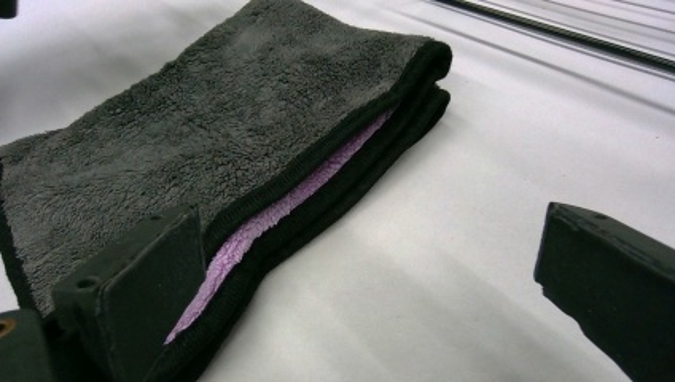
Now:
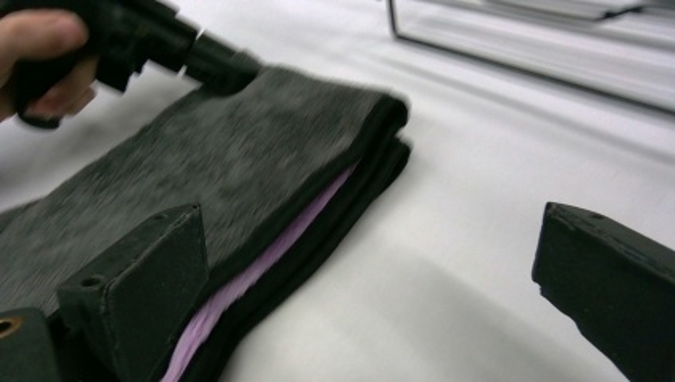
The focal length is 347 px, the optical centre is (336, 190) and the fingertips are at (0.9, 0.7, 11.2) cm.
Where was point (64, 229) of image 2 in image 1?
[88, 158]
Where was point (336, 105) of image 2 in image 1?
[376, 51]
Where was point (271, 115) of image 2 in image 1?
[305, 59]
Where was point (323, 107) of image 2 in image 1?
[362, 52]
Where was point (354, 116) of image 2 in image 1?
[394, 62]
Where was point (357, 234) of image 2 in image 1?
[391, 178]
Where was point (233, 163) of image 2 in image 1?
[265, 102]
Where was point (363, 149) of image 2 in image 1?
[403, 94]
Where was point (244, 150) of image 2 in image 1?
[277, 91]
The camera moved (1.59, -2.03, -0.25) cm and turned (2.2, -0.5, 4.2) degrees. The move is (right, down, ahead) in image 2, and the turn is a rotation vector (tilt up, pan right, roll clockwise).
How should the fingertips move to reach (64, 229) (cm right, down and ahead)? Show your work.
In image 1: (88, 158)
Lens distortion: small
With the camera's turn undone = (88, 158) rotated by (-2.2, 0.5, -4.2) degrees = (92, 190)
Parallax in y = 190 − 229 = -39 px
Pixels from centre = 190 − 190 = 0 px
Depth = (focal length × move down − pixels from centre × move ahead) / parallax = (347 × (-2.03) − 0 × (-0.25)) / (-39) = (-704.41 − 0) / (-39) = -704.41 / (-39) = 18.1 cm
Right of the camera ≈ -14.4 cm
Down from the camera ≈ 2.1 cm
From the fingertips = (right, down, depth) − fingertips = (-14.4, 2.1, 18.1) − (0.9, 0.7, 11.2) = (-15.3, 1.4, 6.9) cm
Would closing now pinch that exact spot? no
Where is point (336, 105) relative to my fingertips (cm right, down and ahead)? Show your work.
In image 1: (376, 51)
Lens distortion: small
With the camera's turn undone = (376, 51) rotated by (-2.2, 0.5, -4.2) degrees = (369, 63)
Parallax in y = 63 − 105 = -42 px
Pixels from centre = 63 − 190 = -127 px
Depth = (focal length × move down − pixels from centre × move ahead) / parallax = (347 × (-2.03) − (-127) × (-0.25)) / (-42) = (-704.41 − 31.75) / (-42) = -736.16 / (-42) = 17.5 cm
Right of the camera = (x − centre x) × depth / focal length = (336 − 336) × 17.5 / 347 = 0.0 cm
Down from the camera = (y − centre y) × depth / focal length = (105 − 190) × 17.5 / 347 = -4.3 cm
From the fingertips = (right, down, depth) − fingertips = (0.0, -4.3, 17.5) − (0.9, 0.7, 11.2) = (-0.9, -5.0, 6.3) cm
Would closing now pinch that exact spot? no
